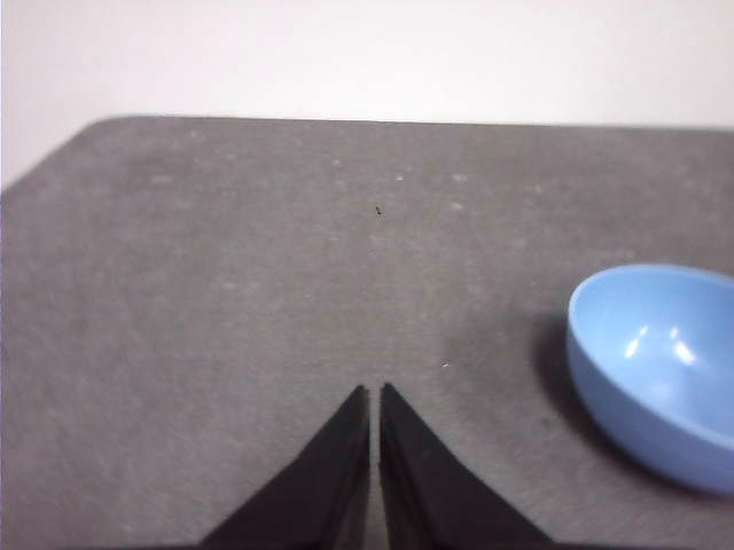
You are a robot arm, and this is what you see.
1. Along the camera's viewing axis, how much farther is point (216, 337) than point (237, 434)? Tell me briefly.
It's 6.0 cm farther away.
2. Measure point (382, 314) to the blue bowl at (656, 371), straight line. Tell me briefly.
Roughly 16.5 cm in a straight line.
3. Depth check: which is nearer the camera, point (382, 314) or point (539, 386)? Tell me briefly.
Point (539, 386) is nearer the lens.
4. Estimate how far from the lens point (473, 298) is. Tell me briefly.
36.6 cm.
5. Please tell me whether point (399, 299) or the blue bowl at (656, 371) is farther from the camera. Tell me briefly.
My answer is point (399, 299).
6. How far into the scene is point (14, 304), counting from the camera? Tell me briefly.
The depth is 33.3 cm.
